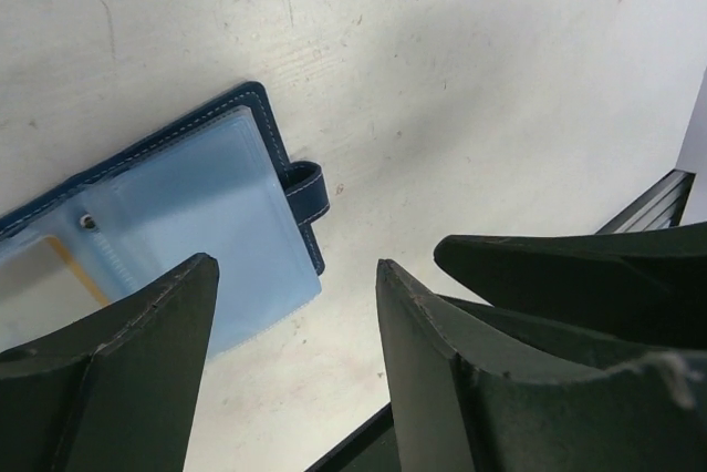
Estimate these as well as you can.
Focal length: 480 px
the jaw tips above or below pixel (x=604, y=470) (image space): above
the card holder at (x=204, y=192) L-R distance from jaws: 3.5 centimetres left
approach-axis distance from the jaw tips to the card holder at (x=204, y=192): 3.7 centimetres
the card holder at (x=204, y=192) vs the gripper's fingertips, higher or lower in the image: higher
